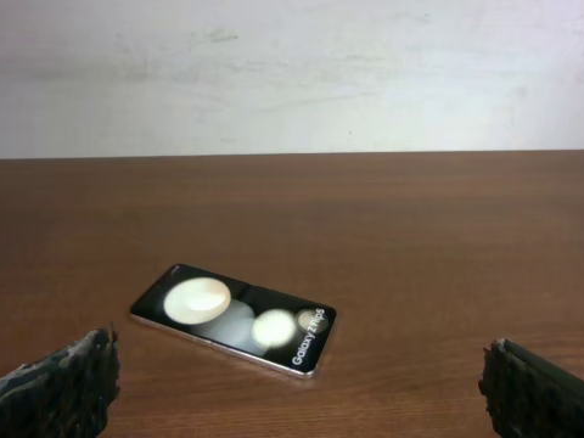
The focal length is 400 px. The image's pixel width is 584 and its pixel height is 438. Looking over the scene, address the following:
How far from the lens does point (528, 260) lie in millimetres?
398

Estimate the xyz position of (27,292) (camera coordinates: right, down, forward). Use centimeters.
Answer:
(-23.9, 6.7, 36.4)

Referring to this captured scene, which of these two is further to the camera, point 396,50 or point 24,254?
point 396,50

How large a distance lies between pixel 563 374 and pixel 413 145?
594mm

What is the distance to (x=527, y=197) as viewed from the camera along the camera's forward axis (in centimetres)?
50.9

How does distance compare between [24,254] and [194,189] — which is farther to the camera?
[194,189]

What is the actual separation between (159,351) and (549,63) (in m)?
0.647

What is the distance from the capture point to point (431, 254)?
0.409 meters

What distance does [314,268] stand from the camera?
0.391 metres

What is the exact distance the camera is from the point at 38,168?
0.577 m

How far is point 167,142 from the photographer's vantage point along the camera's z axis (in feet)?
1.982

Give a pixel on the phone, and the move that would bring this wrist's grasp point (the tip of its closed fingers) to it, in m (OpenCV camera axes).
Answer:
[241,321], offset (-0.044, 0.049, 0.227)

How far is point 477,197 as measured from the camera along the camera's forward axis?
509 millimetres

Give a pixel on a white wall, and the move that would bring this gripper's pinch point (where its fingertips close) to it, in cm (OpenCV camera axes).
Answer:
(308, 73), offset (2.1, -24.1, 46.6)

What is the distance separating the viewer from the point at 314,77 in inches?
22.25

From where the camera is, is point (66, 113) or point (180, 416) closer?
point (180, 416)

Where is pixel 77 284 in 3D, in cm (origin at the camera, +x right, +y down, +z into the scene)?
(-19.9, 6.1, 37.4)

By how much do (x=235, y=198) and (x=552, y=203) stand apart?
1.349ft

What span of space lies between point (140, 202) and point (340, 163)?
0.285 meters
